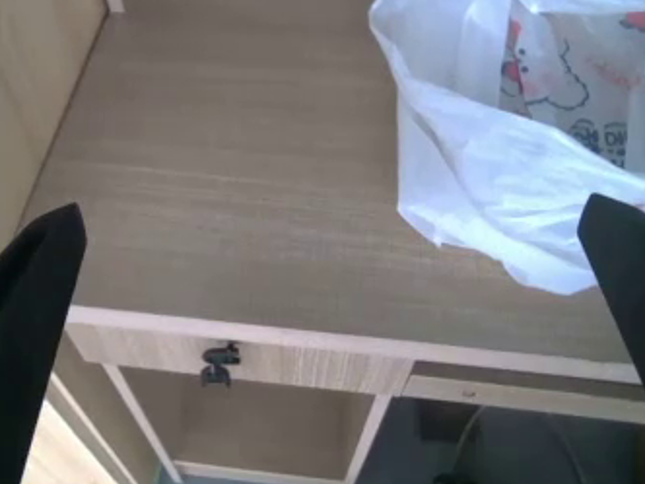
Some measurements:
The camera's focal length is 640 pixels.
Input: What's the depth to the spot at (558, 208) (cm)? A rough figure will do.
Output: About 43 cm from the camera.
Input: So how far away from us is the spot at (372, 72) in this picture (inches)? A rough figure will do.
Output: I'd say 23 in.
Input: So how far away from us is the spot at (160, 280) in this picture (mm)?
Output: Roughly 456 mm.
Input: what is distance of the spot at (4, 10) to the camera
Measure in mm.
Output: Estimated at 422 mm.
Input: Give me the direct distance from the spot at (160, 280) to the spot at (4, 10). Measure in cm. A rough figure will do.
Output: It comes to 21 cm.
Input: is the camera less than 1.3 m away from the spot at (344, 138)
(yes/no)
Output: yes
